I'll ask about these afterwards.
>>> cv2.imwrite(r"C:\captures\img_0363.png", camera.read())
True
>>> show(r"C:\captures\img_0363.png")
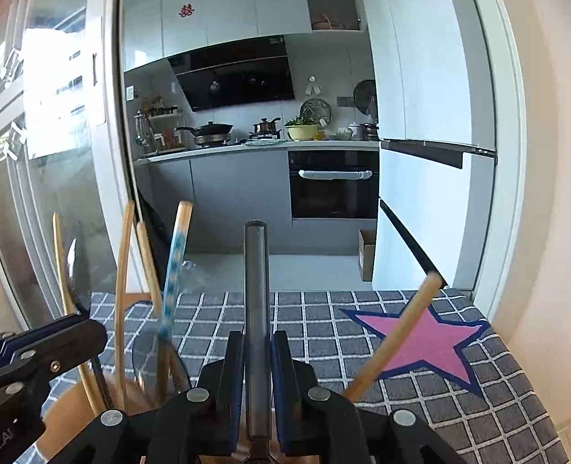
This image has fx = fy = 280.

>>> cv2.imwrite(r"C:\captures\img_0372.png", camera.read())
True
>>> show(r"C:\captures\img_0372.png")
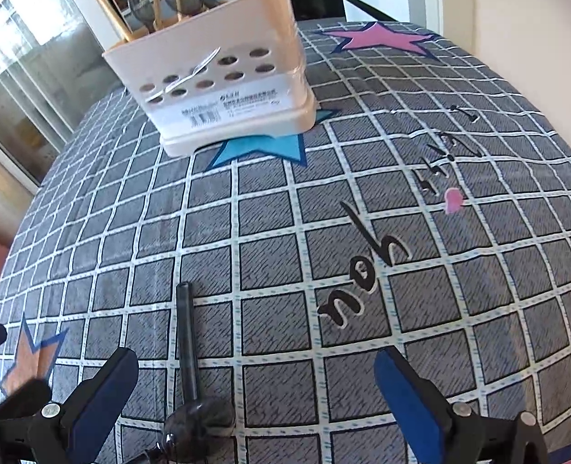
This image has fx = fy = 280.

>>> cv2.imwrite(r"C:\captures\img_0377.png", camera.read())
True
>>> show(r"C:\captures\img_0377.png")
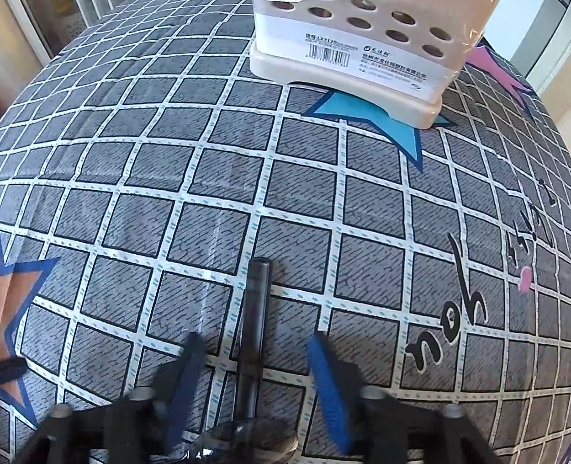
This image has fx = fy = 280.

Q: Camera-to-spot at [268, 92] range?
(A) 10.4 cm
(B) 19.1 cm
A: B
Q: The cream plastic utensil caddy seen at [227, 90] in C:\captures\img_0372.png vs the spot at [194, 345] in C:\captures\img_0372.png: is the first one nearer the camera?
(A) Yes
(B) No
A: B
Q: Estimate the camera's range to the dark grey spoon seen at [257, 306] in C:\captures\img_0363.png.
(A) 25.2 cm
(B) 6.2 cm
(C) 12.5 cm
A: C
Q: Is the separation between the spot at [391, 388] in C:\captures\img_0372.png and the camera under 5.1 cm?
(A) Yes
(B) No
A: B
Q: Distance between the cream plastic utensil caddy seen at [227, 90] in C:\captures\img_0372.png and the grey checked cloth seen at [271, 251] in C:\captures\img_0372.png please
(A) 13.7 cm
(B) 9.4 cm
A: A
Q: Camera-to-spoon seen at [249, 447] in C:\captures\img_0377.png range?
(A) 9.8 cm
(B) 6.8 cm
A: A
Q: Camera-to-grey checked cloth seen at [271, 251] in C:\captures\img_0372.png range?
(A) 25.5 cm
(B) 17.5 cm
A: B
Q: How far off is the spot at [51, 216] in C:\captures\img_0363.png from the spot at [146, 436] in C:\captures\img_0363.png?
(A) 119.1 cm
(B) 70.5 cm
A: B
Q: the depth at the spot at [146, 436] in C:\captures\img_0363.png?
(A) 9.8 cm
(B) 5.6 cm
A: B
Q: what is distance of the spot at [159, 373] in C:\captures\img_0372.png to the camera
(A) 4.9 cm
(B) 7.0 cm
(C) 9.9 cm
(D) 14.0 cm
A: D
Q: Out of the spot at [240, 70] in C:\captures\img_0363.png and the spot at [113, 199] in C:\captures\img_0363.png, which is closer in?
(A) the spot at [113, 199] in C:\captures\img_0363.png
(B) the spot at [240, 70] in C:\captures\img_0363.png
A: A
